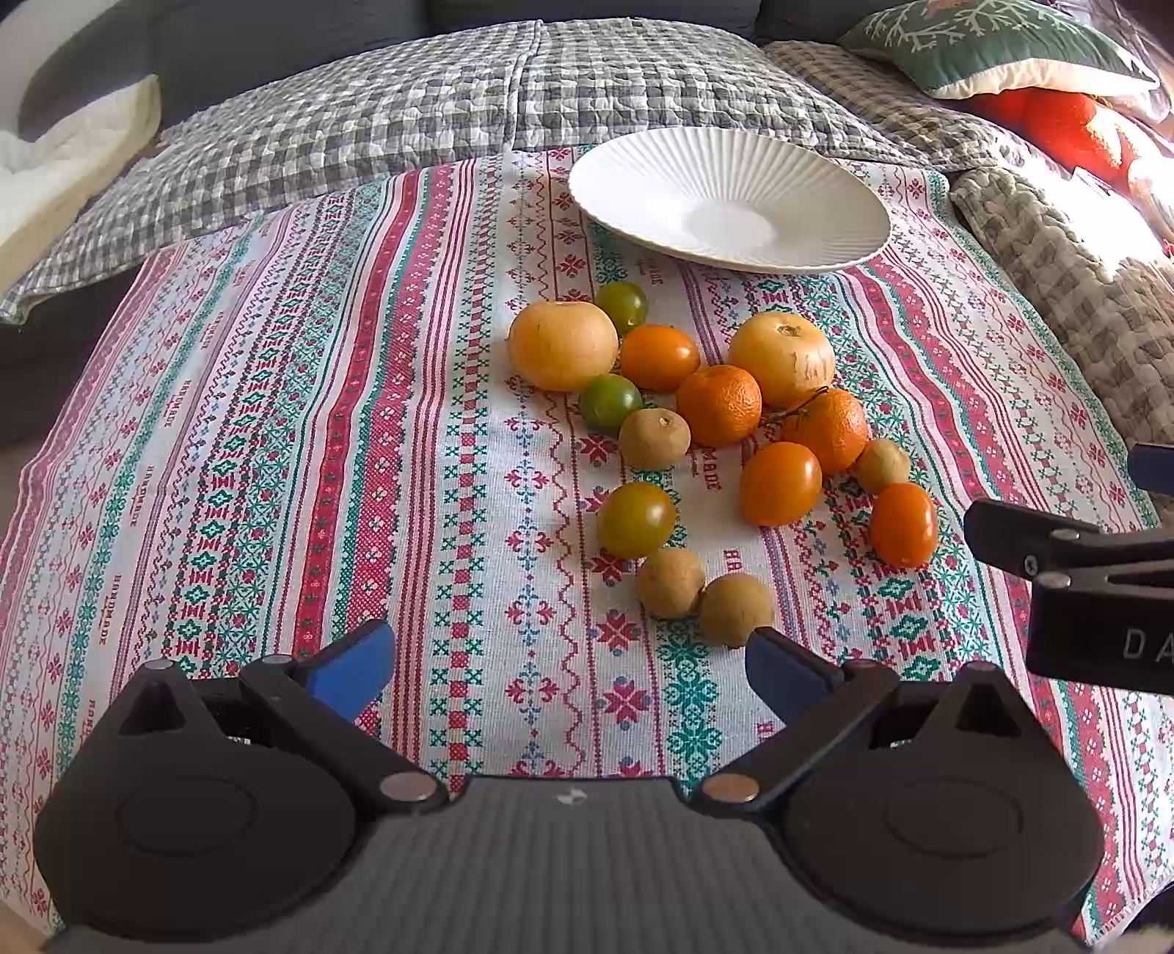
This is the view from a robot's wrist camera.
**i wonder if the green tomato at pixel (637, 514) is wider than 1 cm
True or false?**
true

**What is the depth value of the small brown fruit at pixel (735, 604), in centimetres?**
Estimated at 18.0 cm.

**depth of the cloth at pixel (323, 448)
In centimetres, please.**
24.9 cm from the camera.

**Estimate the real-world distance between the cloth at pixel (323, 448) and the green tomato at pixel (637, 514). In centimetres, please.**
Roughly 15.7 cm in a straight line.

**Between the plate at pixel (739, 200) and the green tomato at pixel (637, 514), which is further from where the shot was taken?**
The plate is deeper.

